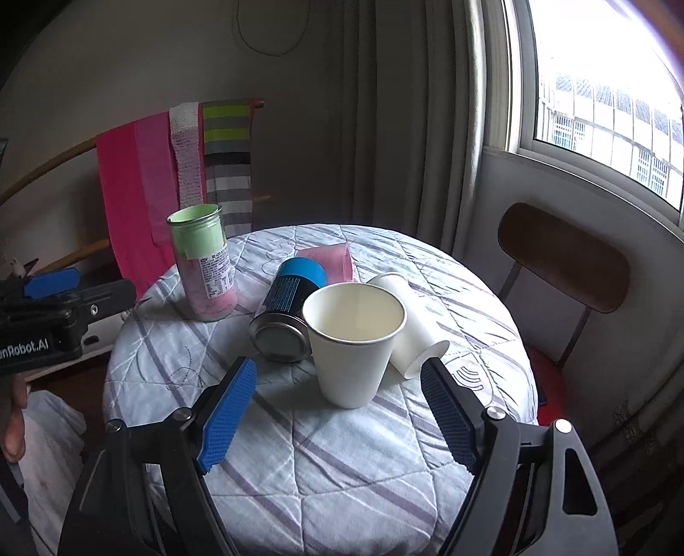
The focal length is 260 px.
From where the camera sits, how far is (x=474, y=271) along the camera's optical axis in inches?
33.79

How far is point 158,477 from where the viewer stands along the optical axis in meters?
0.133

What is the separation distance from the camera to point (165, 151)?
76.4cm

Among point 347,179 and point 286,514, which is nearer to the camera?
point 286,514

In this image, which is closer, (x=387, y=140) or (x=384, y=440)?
(x=384, y=440)

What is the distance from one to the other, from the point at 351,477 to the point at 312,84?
1.635 meters

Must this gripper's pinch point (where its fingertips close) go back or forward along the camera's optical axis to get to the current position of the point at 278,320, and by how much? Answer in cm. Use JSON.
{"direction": "forward", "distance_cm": 9.0}

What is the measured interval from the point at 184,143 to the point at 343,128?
0.726 metres

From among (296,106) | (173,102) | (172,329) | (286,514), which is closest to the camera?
(286,514)

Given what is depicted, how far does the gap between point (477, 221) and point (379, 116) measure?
1.939ft

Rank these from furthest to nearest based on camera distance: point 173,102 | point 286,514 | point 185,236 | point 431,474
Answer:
point 173,102 → point 185,236 → point 431,474 → point 286,514

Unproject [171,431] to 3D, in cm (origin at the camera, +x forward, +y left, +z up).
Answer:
(6.2, 5.2, -4.3)

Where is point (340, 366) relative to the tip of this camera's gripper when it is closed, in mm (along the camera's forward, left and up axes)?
(38, -1, -12)

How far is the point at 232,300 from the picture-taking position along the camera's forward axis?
308 millimetres

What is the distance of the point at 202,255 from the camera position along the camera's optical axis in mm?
252

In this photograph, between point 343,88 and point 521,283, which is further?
point 343,88

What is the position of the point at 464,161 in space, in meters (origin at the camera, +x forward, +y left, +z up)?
(0.677, -0.396, 0.411)

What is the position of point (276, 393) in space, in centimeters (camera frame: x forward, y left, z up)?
(21.4, 5.2, -8.8)

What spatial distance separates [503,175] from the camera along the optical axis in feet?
2.146

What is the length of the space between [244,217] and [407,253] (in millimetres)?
854

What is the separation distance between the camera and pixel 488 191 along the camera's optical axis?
72.3 cm

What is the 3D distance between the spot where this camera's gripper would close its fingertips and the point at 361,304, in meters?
0.087

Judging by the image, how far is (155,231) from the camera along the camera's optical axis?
876 millimetres

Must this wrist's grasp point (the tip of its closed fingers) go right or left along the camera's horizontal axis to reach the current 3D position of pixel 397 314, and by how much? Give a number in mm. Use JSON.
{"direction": "right", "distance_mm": 42}

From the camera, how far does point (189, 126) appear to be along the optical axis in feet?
2.503

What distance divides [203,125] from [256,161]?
0.458m

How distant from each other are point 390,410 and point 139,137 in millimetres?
1183
